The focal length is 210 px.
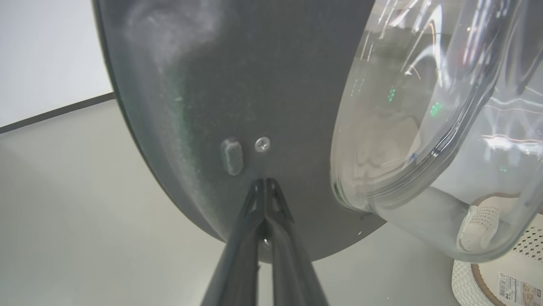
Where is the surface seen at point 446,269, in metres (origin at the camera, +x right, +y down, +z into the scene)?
(0.369, 0.253, 0.422)

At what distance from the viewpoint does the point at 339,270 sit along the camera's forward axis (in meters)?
0.444

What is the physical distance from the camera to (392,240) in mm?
474

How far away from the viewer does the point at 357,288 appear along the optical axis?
41.7 centimetres

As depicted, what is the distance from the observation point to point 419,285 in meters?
0.411

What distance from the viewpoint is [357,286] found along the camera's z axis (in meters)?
0.420

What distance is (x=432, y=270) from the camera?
423 mm

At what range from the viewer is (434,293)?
0.402 m

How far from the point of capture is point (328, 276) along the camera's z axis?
0.439m

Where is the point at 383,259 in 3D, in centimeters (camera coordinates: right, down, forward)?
(24.7, 24.2, 44.9)

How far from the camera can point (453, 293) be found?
399 millimetres
